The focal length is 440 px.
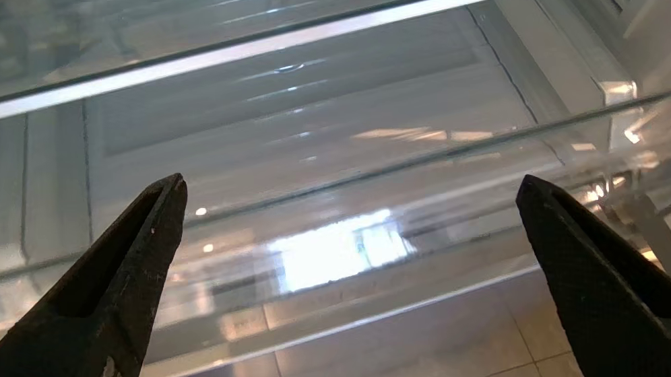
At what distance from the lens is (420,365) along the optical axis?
102.2cm

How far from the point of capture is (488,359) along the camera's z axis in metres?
1.019

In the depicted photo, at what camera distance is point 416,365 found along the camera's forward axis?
3.354 ft

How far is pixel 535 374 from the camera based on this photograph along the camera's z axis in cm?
99.9
